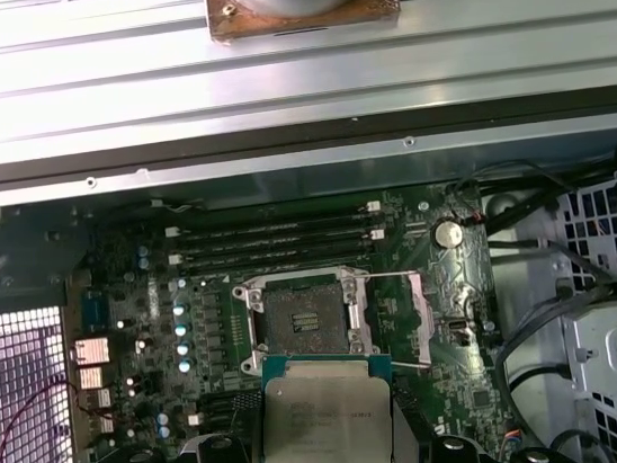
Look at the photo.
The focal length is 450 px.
Pick the farther one: the surface at x=143, y=7 or the cpu at pixel x=325, y=423. Answer: surface at x=143, y=7
which one is more distant the surface at x=36, y=362 or the surface at x=193, y=19 Answer: surface at x=193, y=19
Compare the surface at x=314, y=166 with the surface at x=578, y=413: which one is closer to the camera? Answer: surface at x=314, y=166
the camera and the motherboard at pixel x=416, y=243 more than 100 mm apart? True or false? Answer: True.
Depth reading at the surface at x=311, y=20? In mm, please. Answer: 363
